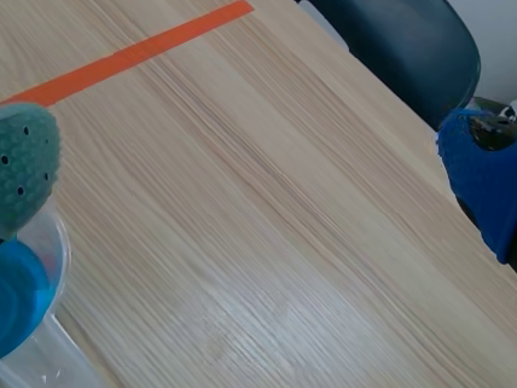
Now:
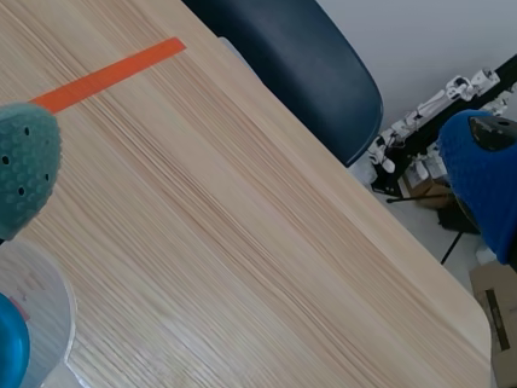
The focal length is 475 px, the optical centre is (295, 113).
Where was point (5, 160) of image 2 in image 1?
on the gripper
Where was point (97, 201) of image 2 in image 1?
[145, 162]
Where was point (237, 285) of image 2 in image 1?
[291, 254]
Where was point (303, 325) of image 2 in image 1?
[368, 303]
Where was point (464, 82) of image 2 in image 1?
out of view
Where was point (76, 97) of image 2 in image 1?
[133, 61]
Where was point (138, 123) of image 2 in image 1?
[195, 86]
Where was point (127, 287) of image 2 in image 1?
[168, 248]
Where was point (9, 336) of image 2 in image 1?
[33, 286]
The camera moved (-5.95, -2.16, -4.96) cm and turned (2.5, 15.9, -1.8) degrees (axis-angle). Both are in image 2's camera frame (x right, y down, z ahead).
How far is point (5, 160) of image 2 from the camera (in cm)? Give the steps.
In image 1: it moves with the camera, so can't triangulate
Estimated depth ≈ 9.1 cm
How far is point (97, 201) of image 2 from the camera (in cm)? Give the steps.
In image 1: (145, 162)
Lens distortion: small
Without the rotation = (145, 162) rotated by (-2.5, -15.9, 1.8) degrees = (-22, 184)
Parallax in x = -22 - 97 = -119 px
Pixels from centre = -22 - 295 = -317 px
Depth = (focal length × move right - pixels from centre × move ahead) / parallax = (475 × (-5.95) - (-317) × (-4.96)) / (-119) = (-2826.25 - 1572.32) / (-119) = -4398.57 / (-119) = 37.0 cm
